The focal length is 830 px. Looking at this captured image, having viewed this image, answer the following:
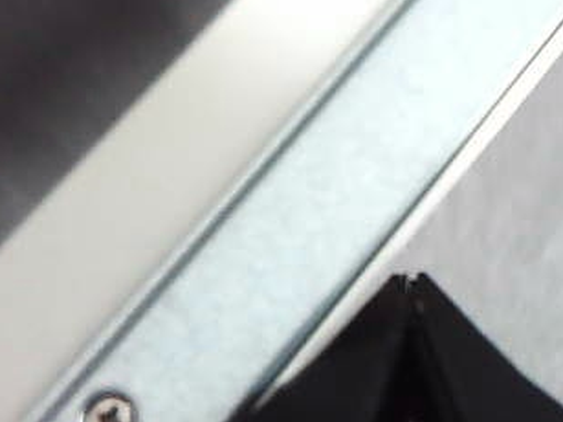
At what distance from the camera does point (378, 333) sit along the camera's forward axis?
109mm

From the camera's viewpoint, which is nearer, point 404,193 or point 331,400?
point 331,400

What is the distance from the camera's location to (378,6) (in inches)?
5.16

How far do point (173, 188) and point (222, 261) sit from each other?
1.4cm

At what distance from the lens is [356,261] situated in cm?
12.5

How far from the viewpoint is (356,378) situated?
9.7 centimetres

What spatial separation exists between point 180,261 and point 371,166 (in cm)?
3.2

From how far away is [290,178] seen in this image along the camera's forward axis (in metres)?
0.129

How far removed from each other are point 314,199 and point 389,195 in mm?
11

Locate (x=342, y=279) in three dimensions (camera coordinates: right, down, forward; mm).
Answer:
(9, 10, 125)

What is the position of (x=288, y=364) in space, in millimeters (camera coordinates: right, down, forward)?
(1, 22, 124)

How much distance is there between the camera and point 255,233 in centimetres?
12.8

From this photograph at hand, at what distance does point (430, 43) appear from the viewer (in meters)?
0.128

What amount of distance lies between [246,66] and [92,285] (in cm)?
4.0

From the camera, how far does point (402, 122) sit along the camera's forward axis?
0.127 metres

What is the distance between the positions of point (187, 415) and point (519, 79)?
7.0 centimetres

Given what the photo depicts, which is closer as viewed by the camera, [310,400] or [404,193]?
[310,400]

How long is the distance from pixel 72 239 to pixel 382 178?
1.88 inches

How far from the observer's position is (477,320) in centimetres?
23.1

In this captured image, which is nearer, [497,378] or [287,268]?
[497,378]

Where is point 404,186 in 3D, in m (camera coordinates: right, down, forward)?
(0.018, -0.004, 0.125)
